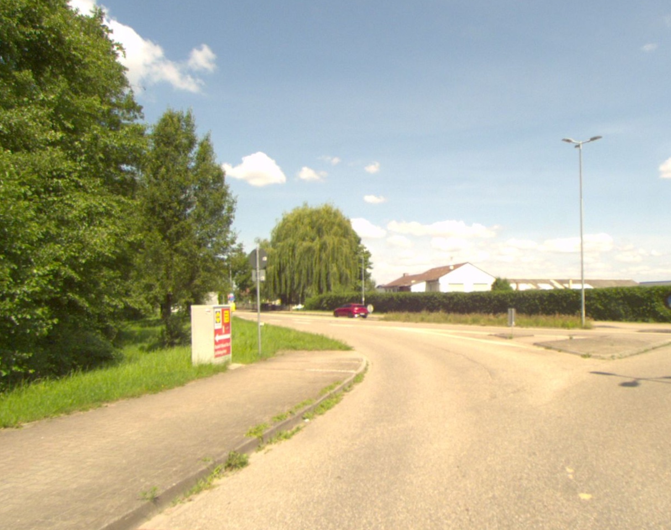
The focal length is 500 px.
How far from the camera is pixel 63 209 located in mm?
14703

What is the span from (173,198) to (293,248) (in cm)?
5461

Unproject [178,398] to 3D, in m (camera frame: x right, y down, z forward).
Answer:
(-2.60, 2.31, 8.84)

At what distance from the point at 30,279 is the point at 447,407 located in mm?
7780

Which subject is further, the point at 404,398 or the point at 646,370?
the point at 646,370

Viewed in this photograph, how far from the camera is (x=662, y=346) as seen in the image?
1600 centimetres

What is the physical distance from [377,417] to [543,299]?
3288 cm

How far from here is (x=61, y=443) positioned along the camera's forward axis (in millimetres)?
6177

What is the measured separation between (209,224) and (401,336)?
10248 millimetres

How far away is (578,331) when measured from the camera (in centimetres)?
2361

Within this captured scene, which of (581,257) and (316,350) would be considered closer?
(316,350)

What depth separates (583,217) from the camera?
2600 centimetres

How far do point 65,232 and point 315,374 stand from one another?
6.33 meters

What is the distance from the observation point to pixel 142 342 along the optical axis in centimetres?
2979

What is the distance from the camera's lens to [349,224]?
7941cm

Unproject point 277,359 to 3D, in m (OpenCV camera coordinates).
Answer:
(-1.65, 2.90, 15.48)

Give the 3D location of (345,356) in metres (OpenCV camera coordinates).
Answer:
(0.46, 3.14, 17.17)

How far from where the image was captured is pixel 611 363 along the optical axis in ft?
40.5

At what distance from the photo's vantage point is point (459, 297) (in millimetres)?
44631

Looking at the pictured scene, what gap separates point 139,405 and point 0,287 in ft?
9.97

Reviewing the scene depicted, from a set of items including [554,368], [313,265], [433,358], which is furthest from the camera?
[313,265]

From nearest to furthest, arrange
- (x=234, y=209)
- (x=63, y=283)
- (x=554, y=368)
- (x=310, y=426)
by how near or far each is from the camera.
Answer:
(x=310, y=426) < (x=554, y=368) < (x=63, y=283) < (x=234, y=209)

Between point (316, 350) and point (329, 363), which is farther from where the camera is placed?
point (316, 350)
